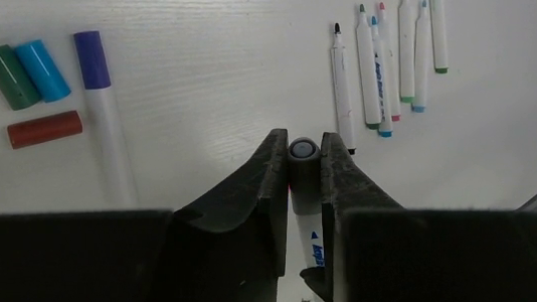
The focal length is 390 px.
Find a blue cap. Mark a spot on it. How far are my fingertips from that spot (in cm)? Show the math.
Where the fingertips would meet: pixel (306, 137), depth ~ 14.9 cm
Blue cap: pixel (42, 70), depth ~ 18.8 cm
Ahead = object depth - fingertip depth = 18.8 - 14.9 = 3.9 cm
Right of the fingertips ~ -12.9 cm
Down from the fingertips ~ -2.7 cm
Distance = sqrt(ahead**2 + right**2 + down**2) = sqrt(3.9**2 + (-12.9)**2 + (-2.7)**2) = 13.7 cm
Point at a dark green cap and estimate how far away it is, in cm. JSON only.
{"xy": [15, 86], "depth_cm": 18.2}
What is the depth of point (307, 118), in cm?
31.1
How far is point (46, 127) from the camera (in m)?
0.193
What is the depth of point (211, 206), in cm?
7.7
